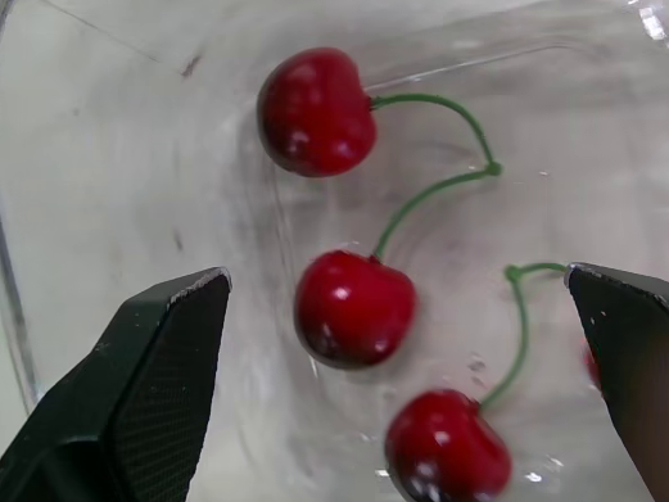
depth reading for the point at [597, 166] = 12.7 cm.
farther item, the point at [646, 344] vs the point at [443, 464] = The point at [443, 464].
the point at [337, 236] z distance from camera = 14.4 cm.
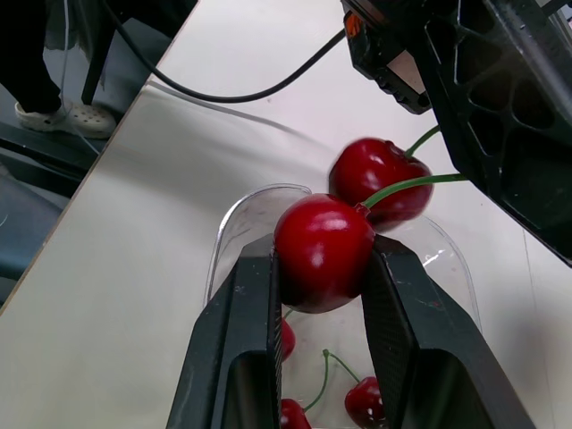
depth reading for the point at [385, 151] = 9.8 cm.
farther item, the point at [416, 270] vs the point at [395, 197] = The point at [395, 197].
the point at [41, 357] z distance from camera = 19.7 cm.
